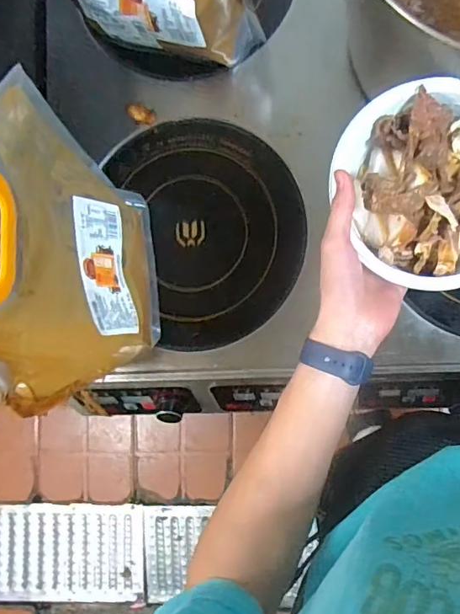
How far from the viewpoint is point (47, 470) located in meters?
1.597

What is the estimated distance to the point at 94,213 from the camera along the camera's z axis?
1.895ft

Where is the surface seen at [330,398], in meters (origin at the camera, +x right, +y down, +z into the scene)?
(0.082, 0.074, 0.393)

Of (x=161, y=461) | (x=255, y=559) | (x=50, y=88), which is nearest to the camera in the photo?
(x=255, y=559)

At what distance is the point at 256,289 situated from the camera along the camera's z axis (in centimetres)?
61.9

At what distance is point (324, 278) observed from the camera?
0.401m

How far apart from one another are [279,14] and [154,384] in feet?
1.594

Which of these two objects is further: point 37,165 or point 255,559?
point 37,165

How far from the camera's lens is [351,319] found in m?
0.395

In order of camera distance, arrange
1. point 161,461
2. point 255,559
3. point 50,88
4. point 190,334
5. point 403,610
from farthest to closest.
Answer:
1. point 161,461
2. point 50,88
3. point 190,334
4. point 255,559
5. point 403,610

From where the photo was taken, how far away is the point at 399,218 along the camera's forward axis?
41.0 cm

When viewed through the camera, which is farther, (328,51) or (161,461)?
(161,461)

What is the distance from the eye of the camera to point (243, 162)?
633 mm

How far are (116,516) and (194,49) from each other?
1.356 metres

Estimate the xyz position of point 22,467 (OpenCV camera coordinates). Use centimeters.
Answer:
(-60.0, 48.4, 160.1)

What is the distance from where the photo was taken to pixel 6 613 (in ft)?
5.423

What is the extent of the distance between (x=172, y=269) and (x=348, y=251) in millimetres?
294

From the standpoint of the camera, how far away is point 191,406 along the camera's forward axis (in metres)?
0.656

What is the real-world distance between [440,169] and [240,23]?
0.328 meters

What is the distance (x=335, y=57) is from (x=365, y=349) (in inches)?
18.07

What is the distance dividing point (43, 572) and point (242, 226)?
4.799 feet

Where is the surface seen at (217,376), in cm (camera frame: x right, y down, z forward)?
(-1.1, 8.5, 61.5)

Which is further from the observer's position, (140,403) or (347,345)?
(140,403)
